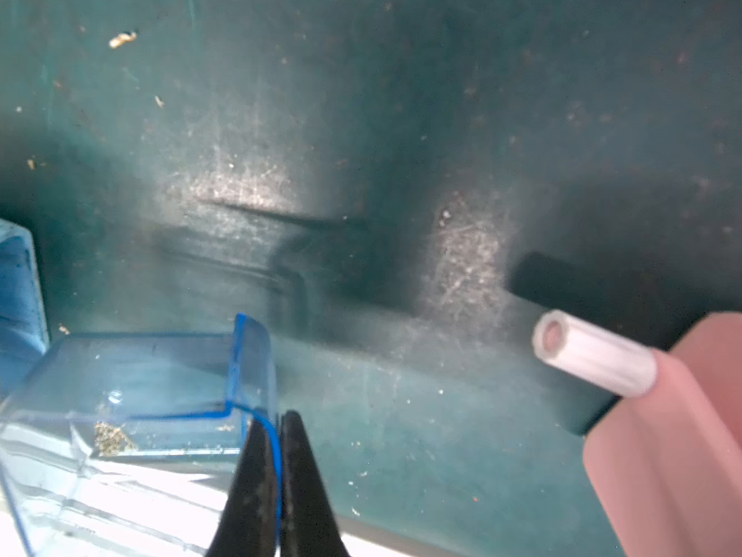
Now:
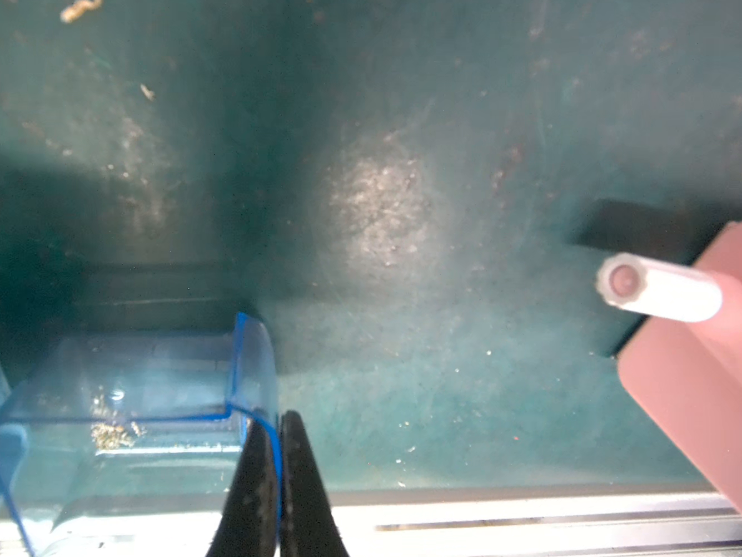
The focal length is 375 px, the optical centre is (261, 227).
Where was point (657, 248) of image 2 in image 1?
[625, 323]
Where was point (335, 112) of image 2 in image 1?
[295, 136]
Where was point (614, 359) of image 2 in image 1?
[583, 439]
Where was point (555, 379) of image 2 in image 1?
[517, 443]
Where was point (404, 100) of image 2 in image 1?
[353, 134]
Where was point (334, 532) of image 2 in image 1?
on the gripper
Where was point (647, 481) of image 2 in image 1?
out of view
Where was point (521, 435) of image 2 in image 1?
[482, 498]
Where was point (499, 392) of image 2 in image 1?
[454, 439]
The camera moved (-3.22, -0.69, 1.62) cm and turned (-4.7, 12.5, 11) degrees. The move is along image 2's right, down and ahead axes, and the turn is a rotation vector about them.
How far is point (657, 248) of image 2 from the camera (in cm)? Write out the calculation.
Same point in image 1: (625, 323)
Lens distortion: small
With the camera's turn undone = (625, 323) rotated by (4.7, -12.5, -11) degrees = (496, 226)
Shift in x = 496 - 657 = -161 px
Pixels from centre = 496 - 261 = 235 px
Depth = (focal length * move right - pixels from centre * move ahead) / shift = (375 * (-3.22) - 235 * 1.62) / (-161) = (-1207.5 - 380.7) / (-161) = -1588.2 / (-161) = 9.9 cm
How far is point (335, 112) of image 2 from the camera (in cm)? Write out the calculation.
Same point in image 1: (295, 136)
Lens distortion: small, but non-square pixels can throw off triangulation
Estimated depth: about 7.8 cm
